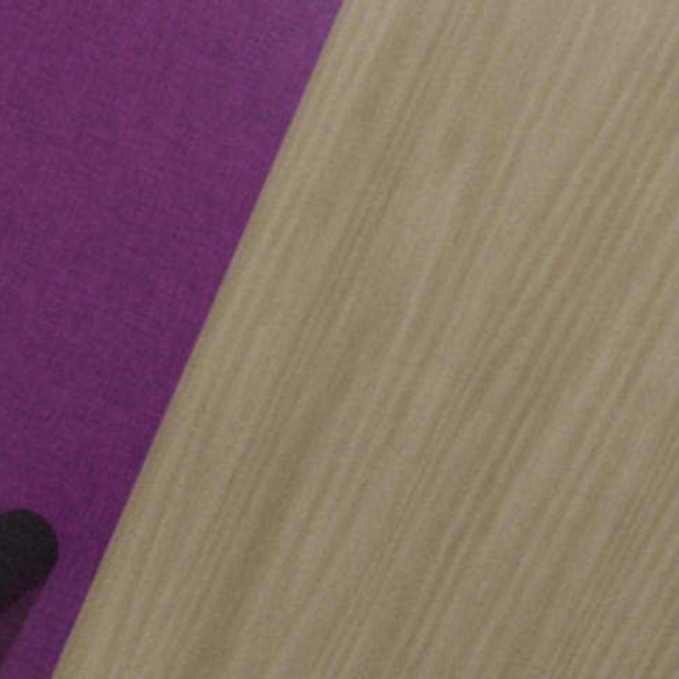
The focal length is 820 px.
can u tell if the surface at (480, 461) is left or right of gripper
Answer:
Right for the surface at (480, 461).
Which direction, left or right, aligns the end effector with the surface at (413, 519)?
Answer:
For the surface at (413, 519), it's right.
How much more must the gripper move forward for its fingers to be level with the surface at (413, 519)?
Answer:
Estimated 3.3 cm.
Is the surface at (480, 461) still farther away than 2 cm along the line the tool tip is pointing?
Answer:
Yes
